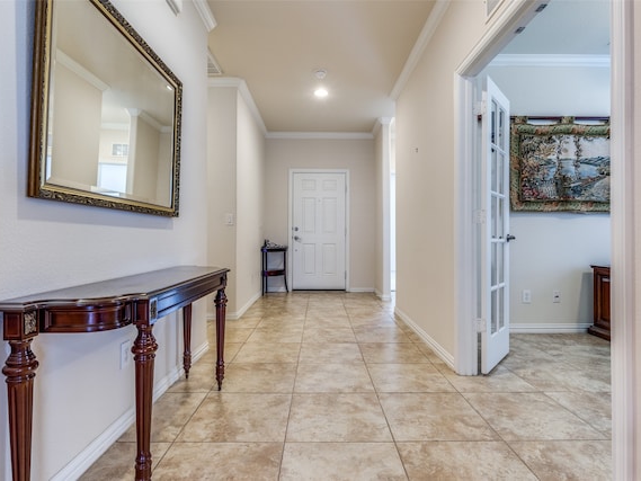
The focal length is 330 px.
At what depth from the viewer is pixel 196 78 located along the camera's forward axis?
2.40 meters

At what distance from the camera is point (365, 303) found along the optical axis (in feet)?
14.8

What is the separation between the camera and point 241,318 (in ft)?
12.0

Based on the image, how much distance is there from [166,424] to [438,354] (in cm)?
178

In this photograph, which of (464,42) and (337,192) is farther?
(337,192)

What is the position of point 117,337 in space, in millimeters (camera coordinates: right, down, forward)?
(-896, 430, 1524)

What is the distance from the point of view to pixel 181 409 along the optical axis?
174 centimetres

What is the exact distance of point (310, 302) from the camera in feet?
15.0

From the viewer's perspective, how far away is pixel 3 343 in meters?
0.99

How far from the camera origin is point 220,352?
1942 millimetres

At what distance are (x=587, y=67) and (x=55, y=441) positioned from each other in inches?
177

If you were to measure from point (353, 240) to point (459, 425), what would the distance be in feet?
13.2

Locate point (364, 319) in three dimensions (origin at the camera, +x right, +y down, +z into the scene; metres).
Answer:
(0.49, 0.86, 3.62)

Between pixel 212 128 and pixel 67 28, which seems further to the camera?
pixel 212 128

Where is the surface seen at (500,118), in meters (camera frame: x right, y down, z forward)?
(1.28, -0.86, 2.30)

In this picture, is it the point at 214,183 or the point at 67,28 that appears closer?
the point at 67,28

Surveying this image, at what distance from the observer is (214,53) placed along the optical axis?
309 centimetres

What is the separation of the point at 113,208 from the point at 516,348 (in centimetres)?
288

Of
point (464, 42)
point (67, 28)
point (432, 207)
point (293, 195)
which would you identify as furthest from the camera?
point (293, 195)

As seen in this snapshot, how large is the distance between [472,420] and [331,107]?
383 centimetres

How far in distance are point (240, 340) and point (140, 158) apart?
5.68ft

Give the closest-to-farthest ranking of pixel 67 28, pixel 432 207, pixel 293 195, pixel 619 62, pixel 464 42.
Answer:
pixel 619 62 < pixel 67 28 < pixel 464 42 < pixel 432 207 < pixel 293 195

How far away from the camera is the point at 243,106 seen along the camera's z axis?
3.91 metres
